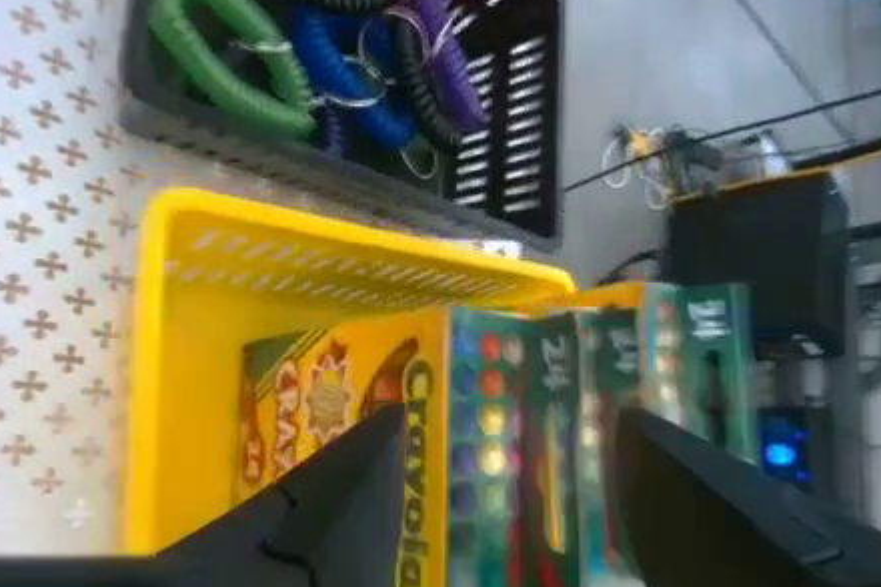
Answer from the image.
> To tow the yellow basket located at [257, 271] further from the centre of the photo, which side of it should the rope be tied to, right or left? Format: JSON
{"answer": "left"}
> To set a sponge in the same half of the image as the part of the yellow basket located at [257, 271], should the robot put it in the left or right half? Format: JSON
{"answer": "left"}
